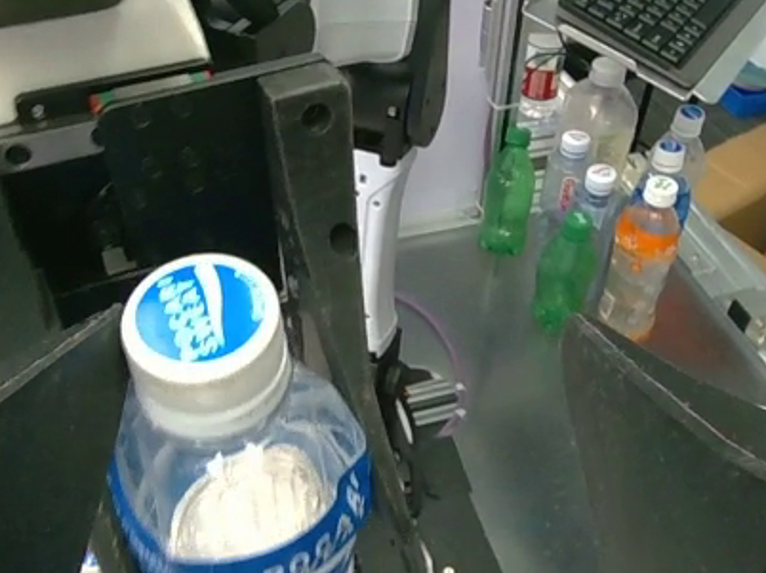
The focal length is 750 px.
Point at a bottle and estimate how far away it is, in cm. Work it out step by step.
Location: (513, 177)
Endpoints: (499, 254), (519, 128)
Span in the image = sqrt((519 - 499)^2 + (254 - 128)^2) = 128 px
Physical span: about 16.3 cm
Depth = focal length * physical span / span in the image = 750 * 16.3 / 128 = 95.5 cm
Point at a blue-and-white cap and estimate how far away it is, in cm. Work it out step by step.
Location: (204, 341)
Endpoints: (189, 258), (220, 434)
Span in the image = sqrt((220 - 189)^2 + (434 - 258)^2) = 179 px
Physical span: about 3.5 cm
Depth = focal length * physical span / span in the image = 750 * 3.5 / 179 = 14.7 cm
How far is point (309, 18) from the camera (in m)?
0.326
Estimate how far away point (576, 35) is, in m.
0.686
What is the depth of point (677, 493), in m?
0.093
